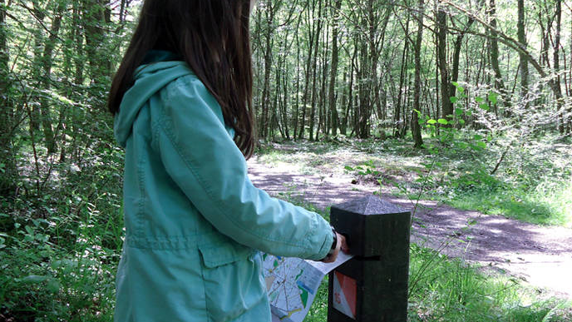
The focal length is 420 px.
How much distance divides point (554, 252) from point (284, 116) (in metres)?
20.8

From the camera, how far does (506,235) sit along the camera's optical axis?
6.32m

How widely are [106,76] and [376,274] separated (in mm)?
3937

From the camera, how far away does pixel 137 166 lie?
1.08m

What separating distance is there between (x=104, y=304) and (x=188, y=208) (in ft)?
6.06

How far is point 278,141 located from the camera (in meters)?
22.4

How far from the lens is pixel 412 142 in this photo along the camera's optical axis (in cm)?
1948

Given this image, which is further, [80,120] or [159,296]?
[80,120]

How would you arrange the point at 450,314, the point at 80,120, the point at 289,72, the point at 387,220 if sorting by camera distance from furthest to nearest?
the point at 289,72, the point at 80,120, the point at 450,314, the point at 387,220

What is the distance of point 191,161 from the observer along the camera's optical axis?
99 cm

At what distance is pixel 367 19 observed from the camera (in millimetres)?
21095

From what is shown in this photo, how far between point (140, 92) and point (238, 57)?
0.30 metres

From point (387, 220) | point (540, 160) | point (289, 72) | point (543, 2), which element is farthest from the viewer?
point (289, 72)

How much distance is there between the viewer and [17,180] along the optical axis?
4.23 meters

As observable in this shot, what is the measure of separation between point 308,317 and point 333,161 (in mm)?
11269

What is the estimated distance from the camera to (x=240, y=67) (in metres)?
1.21

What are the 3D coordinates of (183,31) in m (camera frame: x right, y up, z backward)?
(-0.27, 0.34, -1.10)

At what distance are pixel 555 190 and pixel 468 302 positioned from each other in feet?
21.7

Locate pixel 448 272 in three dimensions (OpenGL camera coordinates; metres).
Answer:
(1.50, -1.03, -3.86)

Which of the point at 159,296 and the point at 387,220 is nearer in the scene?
the point at 159,296

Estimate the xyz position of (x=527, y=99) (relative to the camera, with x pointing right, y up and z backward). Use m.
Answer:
(5.15, 1.31, -8.93)

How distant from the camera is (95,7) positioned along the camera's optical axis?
14.7ft
